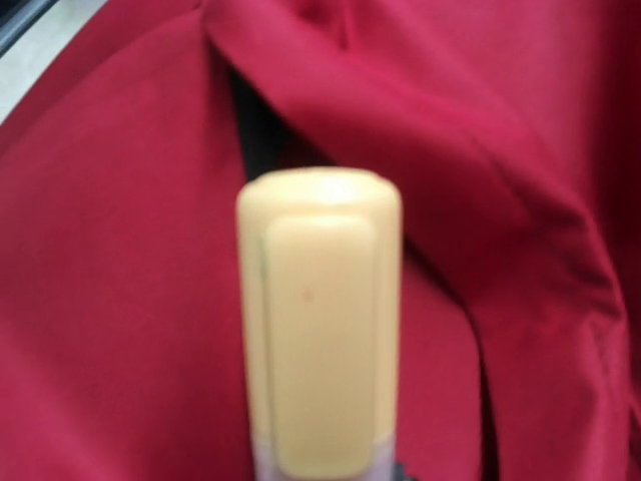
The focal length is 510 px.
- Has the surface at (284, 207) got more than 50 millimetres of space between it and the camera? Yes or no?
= Yes.
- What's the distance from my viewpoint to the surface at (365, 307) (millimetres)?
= 65
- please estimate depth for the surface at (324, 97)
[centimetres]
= 9.9
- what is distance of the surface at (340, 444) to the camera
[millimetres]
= 70
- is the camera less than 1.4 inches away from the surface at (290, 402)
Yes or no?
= No.
